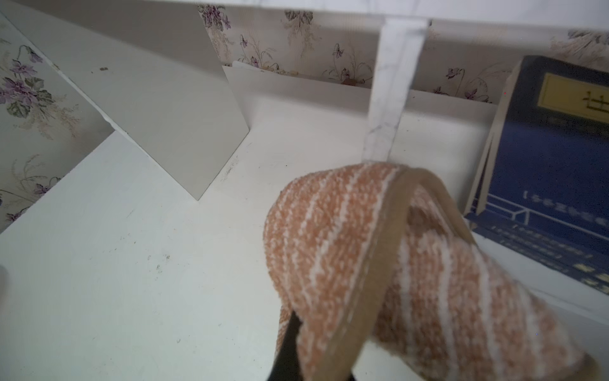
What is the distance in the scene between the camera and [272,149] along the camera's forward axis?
36.0 centimetres

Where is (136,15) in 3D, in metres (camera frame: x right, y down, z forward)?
(-0.151, -0.145, 0.190)

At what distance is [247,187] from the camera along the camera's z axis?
326mm

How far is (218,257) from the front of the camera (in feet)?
0.903

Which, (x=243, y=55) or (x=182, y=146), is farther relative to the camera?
(x=243, y=55)

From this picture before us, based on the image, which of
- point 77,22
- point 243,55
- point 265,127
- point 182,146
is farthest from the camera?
point 243,55

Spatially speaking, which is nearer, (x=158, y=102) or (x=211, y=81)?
(x=158, y=102)

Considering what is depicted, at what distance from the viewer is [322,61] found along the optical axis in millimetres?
461

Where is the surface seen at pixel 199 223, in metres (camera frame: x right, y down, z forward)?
(-0.152, 0.044, 0.304)

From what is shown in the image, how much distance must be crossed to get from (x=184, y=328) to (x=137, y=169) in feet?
0.898

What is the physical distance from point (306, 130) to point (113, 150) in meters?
0.369

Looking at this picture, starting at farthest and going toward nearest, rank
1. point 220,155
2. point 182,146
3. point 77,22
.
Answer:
1. point 220,155
2. point 182,146
3. point 77,22

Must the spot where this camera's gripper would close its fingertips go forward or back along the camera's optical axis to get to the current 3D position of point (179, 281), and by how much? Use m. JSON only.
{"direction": "forward", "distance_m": 0.170}

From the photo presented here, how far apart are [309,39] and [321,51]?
0.107 ft

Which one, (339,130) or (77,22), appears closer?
(77,22)

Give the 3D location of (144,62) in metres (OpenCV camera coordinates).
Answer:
(-0.154, -0.113, 0.204)

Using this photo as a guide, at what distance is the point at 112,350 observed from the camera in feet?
0.771

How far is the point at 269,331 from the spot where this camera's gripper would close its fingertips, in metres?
0.165

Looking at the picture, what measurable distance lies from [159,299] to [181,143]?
0.177 metres

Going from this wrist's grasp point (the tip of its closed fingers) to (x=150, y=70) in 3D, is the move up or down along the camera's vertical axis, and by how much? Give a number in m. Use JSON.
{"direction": "up", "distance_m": 0.160}

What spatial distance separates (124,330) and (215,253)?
12.0 cm

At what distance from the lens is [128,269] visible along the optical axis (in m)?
0.281

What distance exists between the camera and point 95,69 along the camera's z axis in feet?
0.570

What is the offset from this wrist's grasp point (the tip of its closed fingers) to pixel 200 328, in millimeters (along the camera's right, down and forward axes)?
(-117, 93, 141)

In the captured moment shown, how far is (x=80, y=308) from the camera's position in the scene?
26.3 cm

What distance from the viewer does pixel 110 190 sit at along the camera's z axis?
0.356 meters

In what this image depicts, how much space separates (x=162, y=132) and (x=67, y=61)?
8.4 cm
